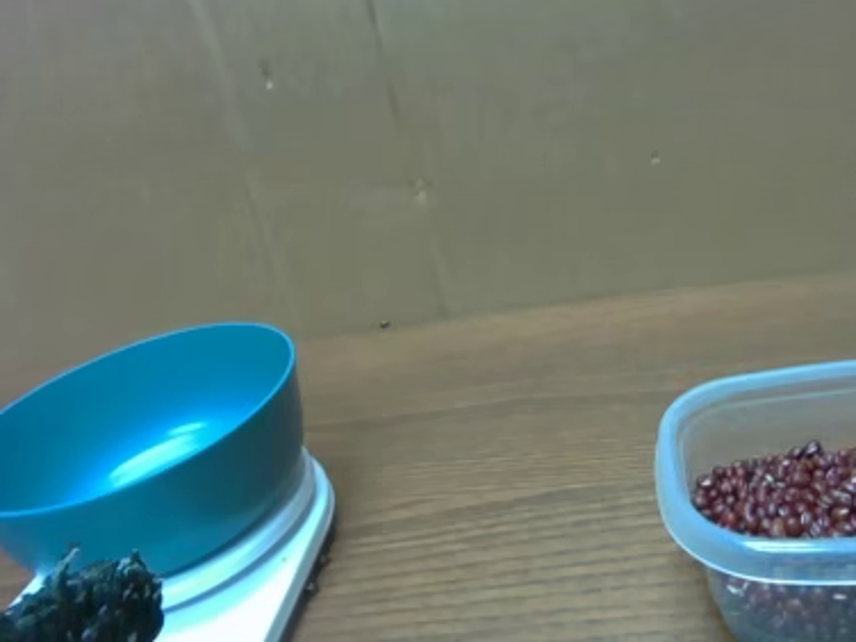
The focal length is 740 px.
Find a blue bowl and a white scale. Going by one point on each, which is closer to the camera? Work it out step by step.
Blue bowl: pixel (130, 410), depth ≈ 43.2 cm
White scale: pixel (233, 597), depth ≈ 34.3 cm
Comparison: 34.3 < 43.2
Closer to the camera: white scale
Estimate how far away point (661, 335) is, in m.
0.547
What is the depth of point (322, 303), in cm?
66.2
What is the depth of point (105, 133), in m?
0.617
